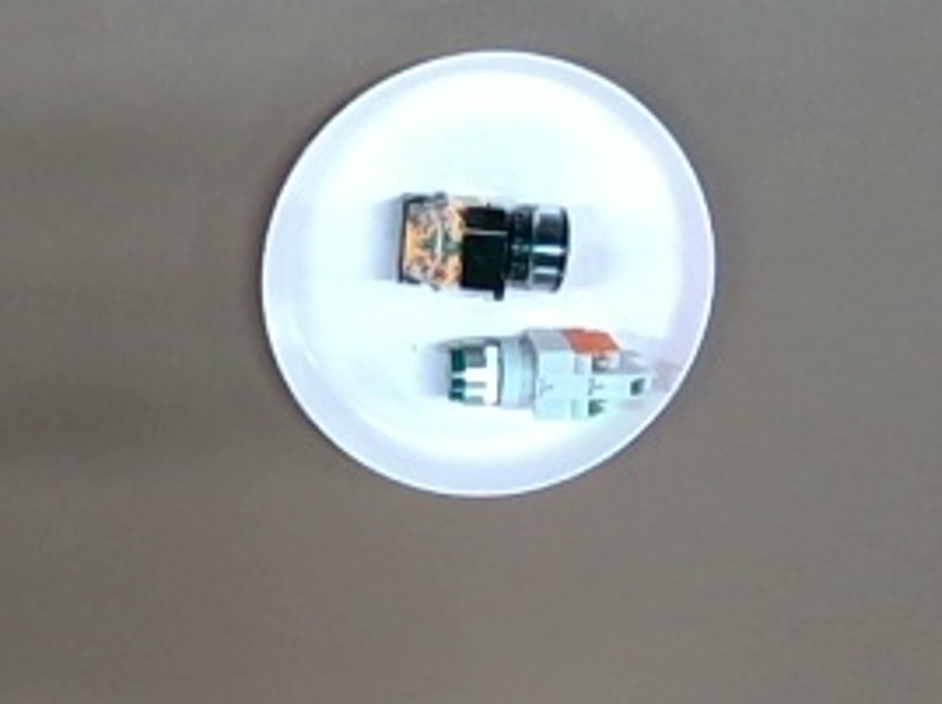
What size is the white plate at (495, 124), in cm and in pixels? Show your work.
Physical size: about 18.5 cm
Edge pixels: (264, 274), (712, 274)
Size in the image = 712 - 264 = 448 px
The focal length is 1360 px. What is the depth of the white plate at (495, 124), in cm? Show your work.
Depth = focal length * physical size / size in the image = 1360 * 18.5 / 448 = 56.2 cm
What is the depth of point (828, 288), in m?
0.57
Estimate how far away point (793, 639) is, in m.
0.62
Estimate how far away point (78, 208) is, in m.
0.56
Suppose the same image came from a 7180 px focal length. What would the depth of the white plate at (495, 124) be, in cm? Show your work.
Depth = focal length * physical size / size in the image = 7180 * 18.5 / 448 = 296.5 cm
